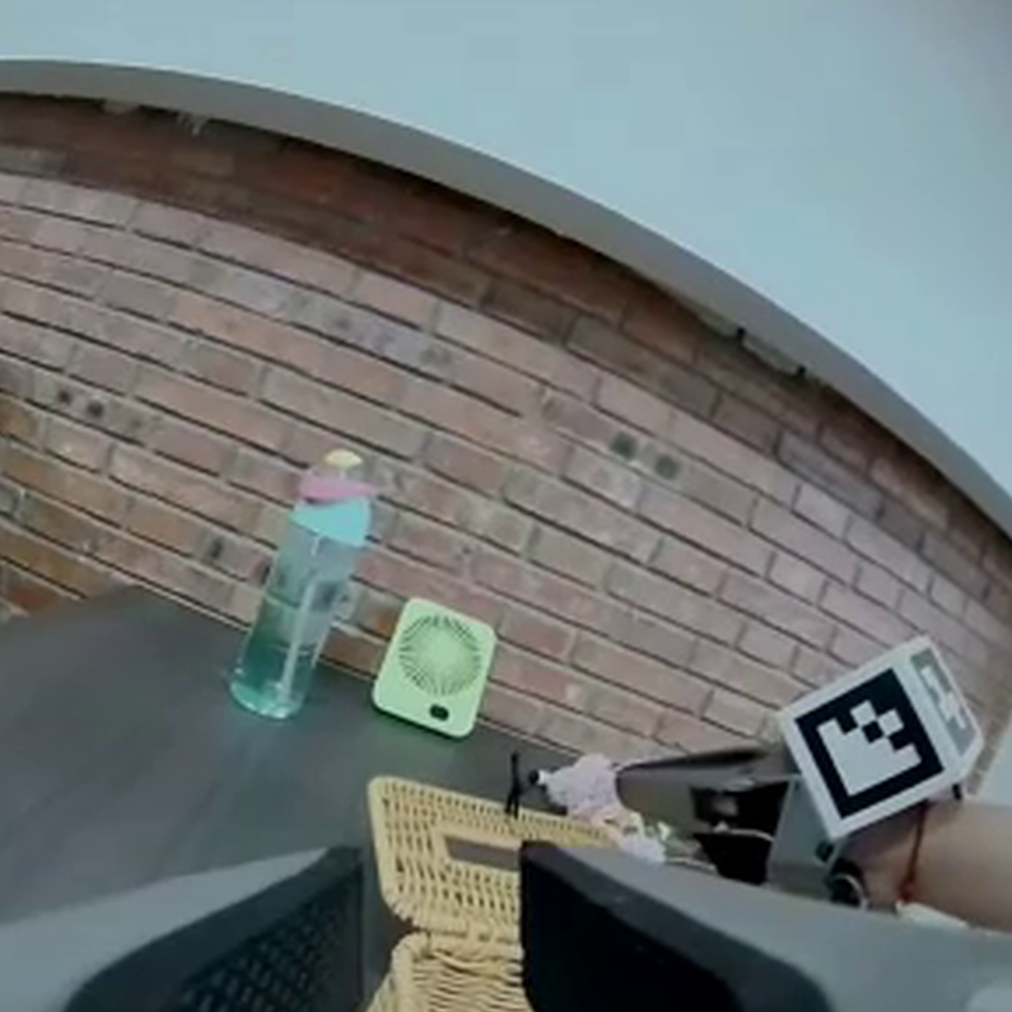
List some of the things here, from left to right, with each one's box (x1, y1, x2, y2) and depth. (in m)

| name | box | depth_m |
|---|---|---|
| clear water bottle | [231, 452, 371, 718] | 0.493 |
| green portable fan | [371, 599, 497, 735] | 0.688 |
| small plush toy | [525, 753, 665, 861] | 0.522 |
| white marker cube | [781, 637, 984, 840] | 0.187 |

